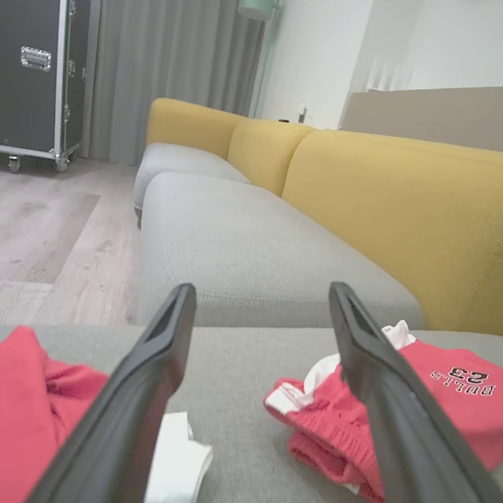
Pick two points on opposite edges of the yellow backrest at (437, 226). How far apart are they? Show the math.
True span: about 41.8 cm
Edge pixels: (424, 313), (450, 145)
Span in pixels = sqrt((450 - 424)^2 + (313 - 145)^2) = 170 px
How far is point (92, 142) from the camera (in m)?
3.077
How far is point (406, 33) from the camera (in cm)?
167.9
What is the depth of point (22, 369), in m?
0.204
